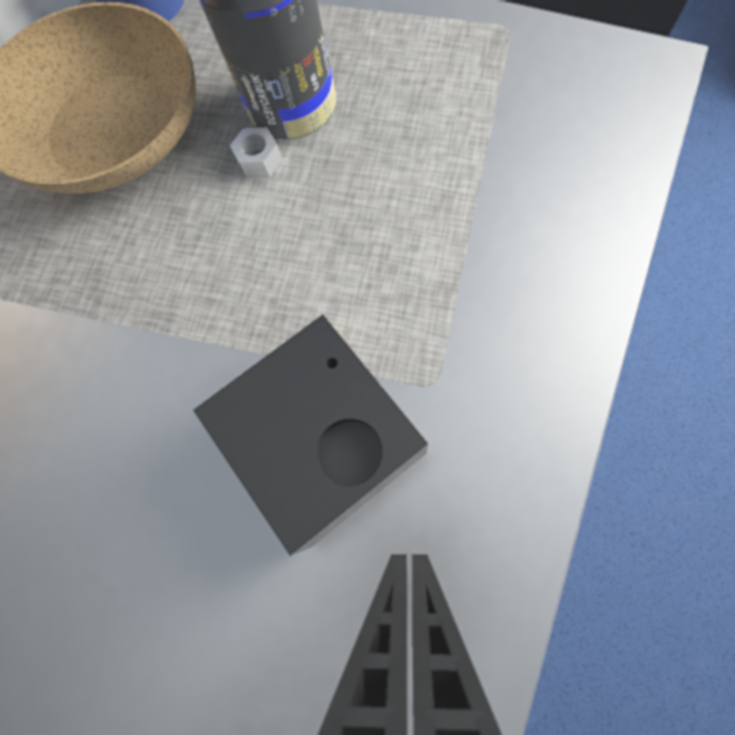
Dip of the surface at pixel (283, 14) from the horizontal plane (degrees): 90 degrees
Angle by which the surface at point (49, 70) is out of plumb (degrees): 47 degrees
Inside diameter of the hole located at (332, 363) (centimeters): 0.7 centimetres
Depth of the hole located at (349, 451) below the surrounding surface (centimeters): 1.0 centimetres
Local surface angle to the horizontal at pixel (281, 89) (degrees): 90 degrees
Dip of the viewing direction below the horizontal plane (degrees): 73 degrees
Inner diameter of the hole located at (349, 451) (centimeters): 3.7 centimetres
